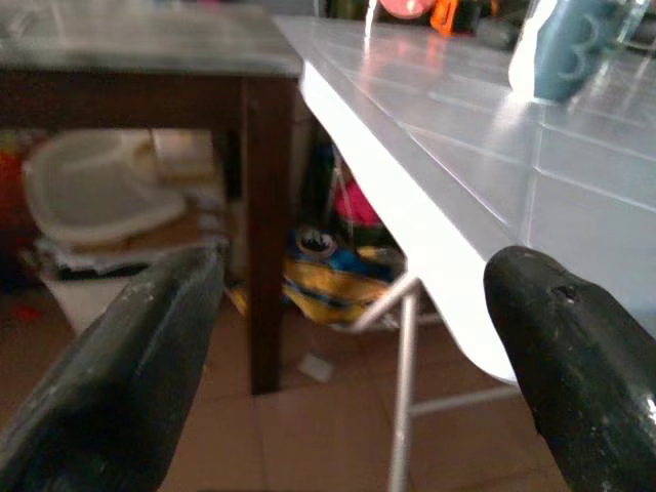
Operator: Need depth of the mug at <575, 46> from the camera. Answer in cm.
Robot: 38.5 cm.
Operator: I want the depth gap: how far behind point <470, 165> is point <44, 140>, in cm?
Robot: 72.8 cm.
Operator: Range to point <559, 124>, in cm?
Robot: 37.2 cm.
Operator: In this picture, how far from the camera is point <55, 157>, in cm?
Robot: 97.6 cm.
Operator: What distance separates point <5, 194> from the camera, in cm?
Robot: 91.5 cm.
